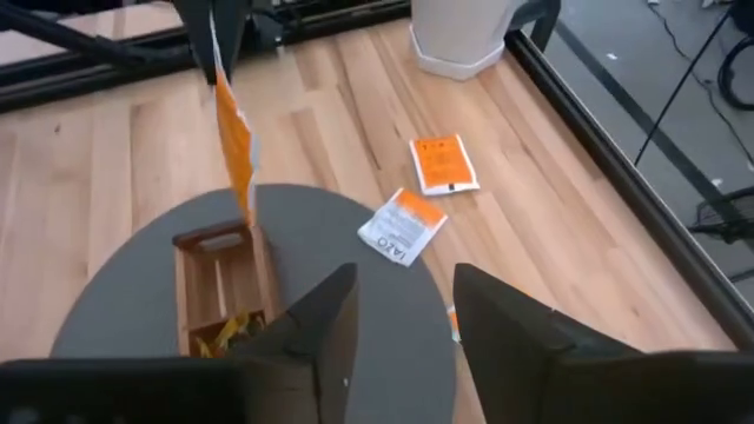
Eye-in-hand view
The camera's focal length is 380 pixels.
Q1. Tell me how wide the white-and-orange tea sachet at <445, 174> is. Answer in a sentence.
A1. It's about 6.2 cm across.

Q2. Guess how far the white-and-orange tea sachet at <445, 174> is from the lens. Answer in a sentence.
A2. That's 43.3 cm.

